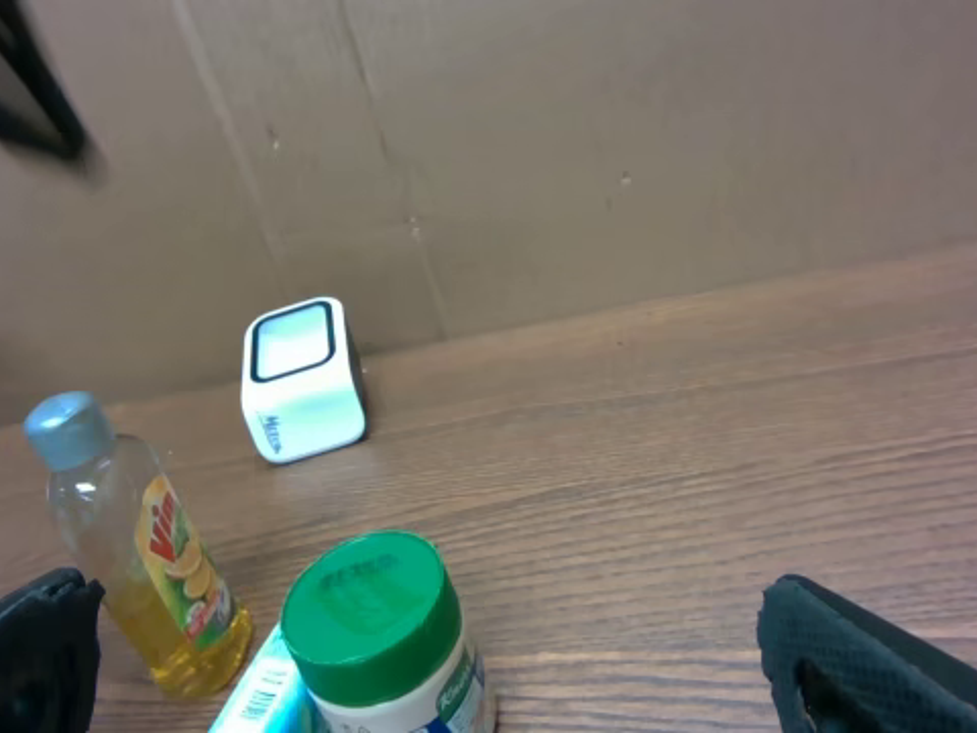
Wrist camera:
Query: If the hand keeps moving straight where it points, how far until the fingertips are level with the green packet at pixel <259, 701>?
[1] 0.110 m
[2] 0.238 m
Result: [1]
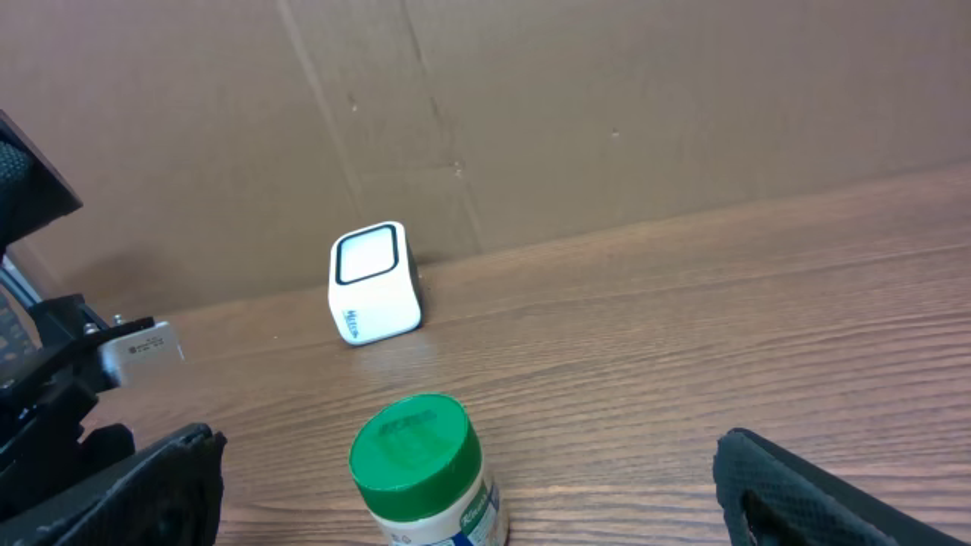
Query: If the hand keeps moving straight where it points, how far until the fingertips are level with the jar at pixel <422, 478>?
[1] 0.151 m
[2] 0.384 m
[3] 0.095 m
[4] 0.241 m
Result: [3]
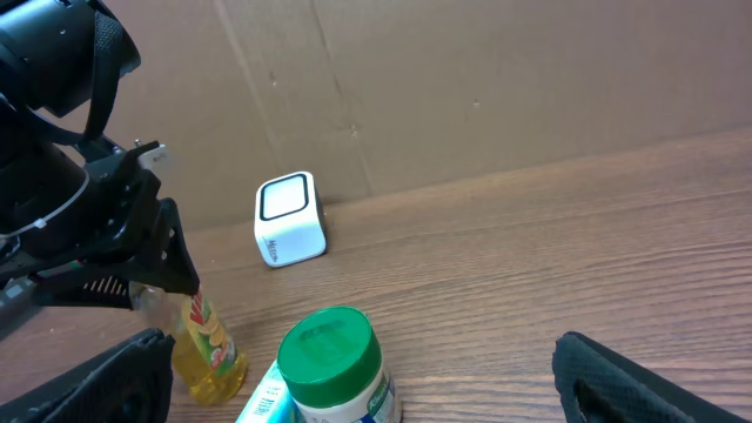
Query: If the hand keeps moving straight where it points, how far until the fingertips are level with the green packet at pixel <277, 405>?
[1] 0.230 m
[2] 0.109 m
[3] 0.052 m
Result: [2]
